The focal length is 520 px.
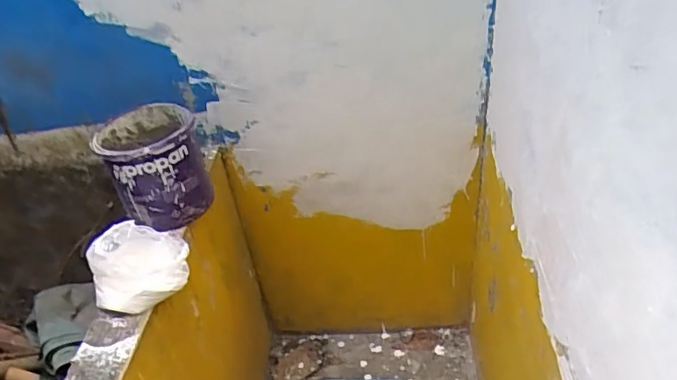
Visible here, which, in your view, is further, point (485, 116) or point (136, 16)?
point (485, 116)

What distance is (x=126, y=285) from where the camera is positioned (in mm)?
826

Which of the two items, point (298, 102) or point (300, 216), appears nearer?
point (298, 102)

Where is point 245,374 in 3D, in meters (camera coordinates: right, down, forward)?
(-0.239, 0.478, 1.350)

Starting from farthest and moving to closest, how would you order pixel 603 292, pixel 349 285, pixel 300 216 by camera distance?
1. pixel 349 285
2. pixel 300 216
3. pixel 603 292

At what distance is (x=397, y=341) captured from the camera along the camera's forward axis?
1.581 metres

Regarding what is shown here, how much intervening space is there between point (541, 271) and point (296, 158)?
615 millimetres

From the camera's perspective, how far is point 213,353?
1.116 m

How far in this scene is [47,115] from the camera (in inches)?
45.65

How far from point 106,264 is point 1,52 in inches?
23.54

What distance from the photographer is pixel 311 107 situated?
1204 millimetres

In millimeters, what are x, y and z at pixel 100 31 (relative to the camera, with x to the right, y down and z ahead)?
(-474, -317, 1039)

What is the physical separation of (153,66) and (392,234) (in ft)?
2.317

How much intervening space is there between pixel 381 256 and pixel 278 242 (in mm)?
282

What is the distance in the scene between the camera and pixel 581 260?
2.058 feet

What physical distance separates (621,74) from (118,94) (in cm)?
96.9

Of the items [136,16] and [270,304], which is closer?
[136,16]

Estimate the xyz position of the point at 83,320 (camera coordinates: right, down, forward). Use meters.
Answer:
(-0.588, 0.301, 1.203)

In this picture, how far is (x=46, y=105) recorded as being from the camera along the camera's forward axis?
45.36 inches

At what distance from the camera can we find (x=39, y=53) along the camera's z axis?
3.605ft

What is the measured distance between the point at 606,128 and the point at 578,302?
0.226 m

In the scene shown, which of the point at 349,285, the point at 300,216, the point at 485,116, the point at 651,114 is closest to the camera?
the point at 651,114

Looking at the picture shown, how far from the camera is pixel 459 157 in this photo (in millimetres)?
1248
